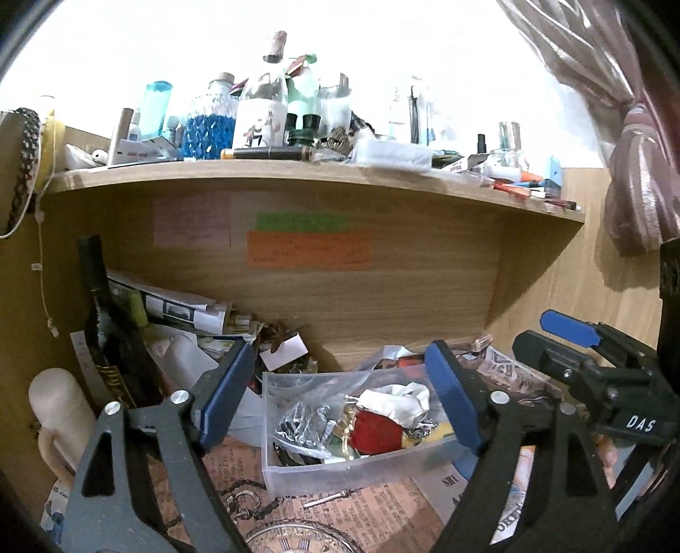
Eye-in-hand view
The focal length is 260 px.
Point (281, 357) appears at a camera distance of 15.4in.
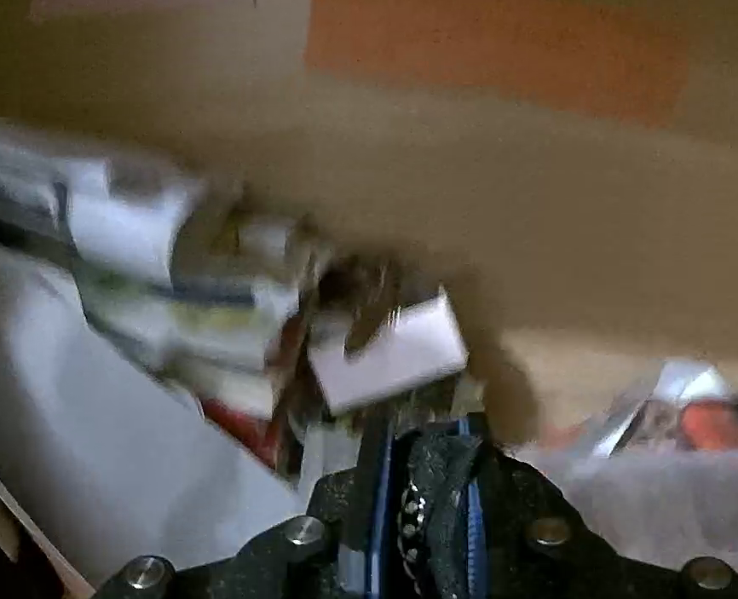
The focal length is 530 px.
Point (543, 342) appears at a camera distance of 13.0in.
